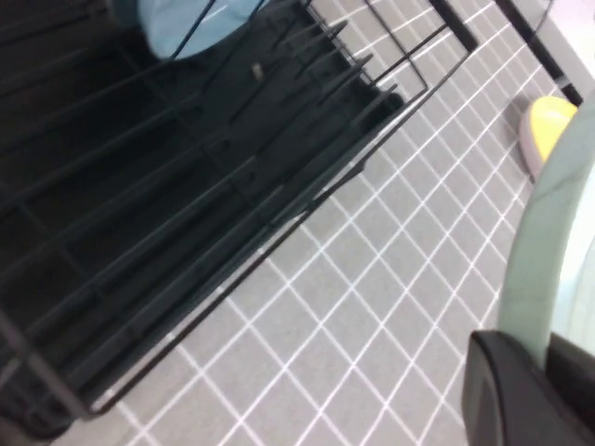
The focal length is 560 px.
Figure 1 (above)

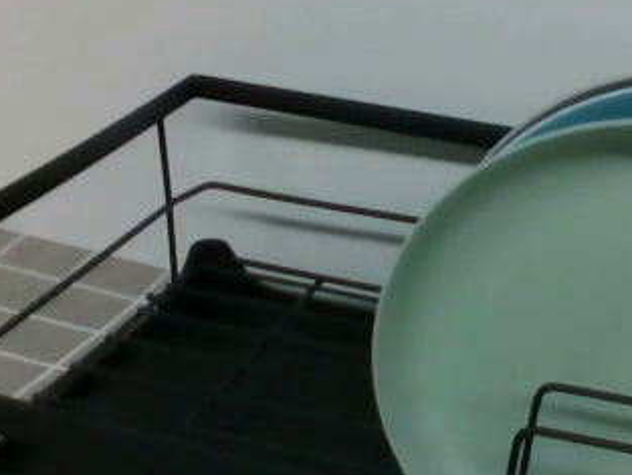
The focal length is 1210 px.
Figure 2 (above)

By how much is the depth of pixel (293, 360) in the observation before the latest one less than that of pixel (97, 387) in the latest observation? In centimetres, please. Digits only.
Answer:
12.1
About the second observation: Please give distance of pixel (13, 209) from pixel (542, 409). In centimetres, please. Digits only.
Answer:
21.2
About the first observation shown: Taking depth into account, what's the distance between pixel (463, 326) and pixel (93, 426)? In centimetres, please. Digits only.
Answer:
32.7
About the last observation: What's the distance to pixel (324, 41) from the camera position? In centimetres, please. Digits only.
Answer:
52.6
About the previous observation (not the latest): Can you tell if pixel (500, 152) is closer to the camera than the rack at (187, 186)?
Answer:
no
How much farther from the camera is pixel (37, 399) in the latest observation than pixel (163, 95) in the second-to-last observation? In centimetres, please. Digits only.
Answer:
9.5
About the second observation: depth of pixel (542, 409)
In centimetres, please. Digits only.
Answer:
33.2
